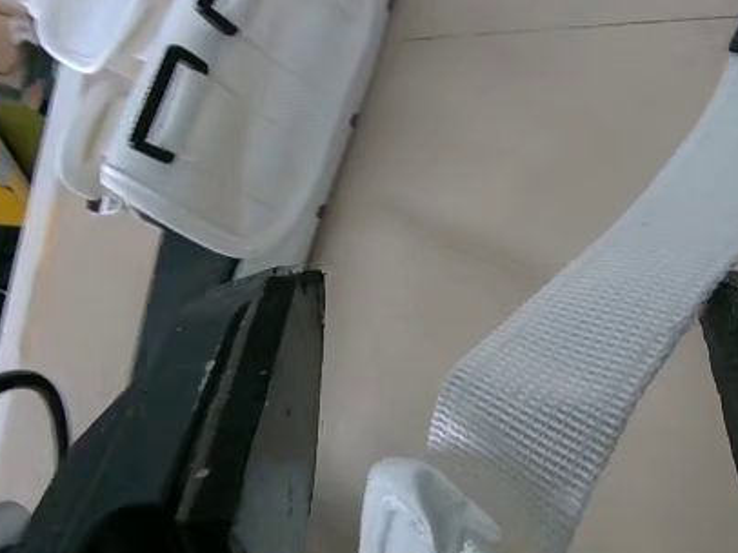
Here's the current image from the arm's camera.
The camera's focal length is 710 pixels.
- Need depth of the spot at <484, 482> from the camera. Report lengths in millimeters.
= 92
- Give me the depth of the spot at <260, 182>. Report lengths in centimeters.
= 24.5
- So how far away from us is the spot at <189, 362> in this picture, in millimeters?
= 70
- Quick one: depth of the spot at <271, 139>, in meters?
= 0.244
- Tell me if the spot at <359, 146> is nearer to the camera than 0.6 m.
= Yes
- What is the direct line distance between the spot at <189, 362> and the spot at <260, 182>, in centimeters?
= 18.1
